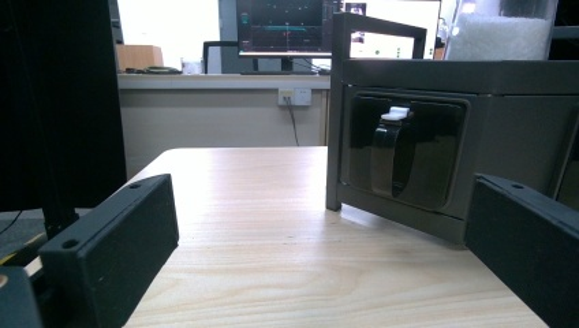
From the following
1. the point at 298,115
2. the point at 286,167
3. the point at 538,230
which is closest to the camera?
the point at 538,230

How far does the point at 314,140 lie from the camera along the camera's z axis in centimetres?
161.9

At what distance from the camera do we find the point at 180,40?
3.590 meters

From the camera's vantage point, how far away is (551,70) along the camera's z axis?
208 millimetres

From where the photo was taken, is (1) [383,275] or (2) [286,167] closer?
(1) [383,275]

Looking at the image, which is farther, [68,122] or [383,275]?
[68,122]

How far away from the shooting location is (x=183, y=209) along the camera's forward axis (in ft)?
1.067

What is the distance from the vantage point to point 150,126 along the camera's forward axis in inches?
60.30

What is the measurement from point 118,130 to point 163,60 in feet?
8.929

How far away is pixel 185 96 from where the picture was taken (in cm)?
150.7

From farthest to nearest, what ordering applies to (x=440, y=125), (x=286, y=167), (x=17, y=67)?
(x=17, y=67), (x=286, y=167), (x=440, y=125)

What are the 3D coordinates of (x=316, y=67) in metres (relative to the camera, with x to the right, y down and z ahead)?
(0.168, -0.618, 1.893)

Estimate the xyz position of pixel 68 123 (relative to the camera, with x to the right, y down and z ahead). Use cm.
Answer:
(-91.4, -17.0, 122.0)

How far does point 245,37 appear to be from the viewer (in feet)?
5.687

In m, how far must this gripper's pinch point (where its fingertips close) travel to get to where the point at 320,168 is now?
0.353

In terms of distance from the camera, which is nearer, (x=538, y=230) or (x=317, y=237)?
(x=538, y=230)

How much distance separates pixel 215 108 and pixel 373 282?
1.455 meters

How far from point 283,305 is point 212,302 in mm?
46

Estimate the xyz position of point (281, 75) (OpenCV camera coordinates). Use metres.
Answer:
(-0.040, -0.458, 1.533)

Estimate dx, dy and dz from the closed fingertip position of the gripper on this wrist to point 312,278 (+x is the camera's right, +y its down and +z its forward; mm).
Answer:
(7, 75, 103)

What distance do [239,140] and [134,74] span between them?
0.608m

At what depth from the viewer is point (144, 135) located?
60.69 inches

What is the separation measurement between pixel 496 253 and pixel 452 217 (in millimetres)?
176

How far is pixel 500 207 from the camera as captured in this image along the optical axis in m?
0.084

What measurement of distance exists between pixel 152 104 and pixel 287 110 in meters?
0.686

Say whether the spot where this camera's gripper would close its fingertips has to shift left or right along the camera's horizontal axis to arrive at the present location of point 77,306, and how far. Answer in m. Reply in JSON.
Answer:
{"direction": "left", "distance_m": 0.053}

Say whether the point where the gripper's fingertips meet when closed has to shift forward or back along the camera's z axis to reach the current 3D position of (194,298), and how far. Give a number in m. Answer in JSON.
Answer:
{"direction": "forward", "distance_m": 0.081}
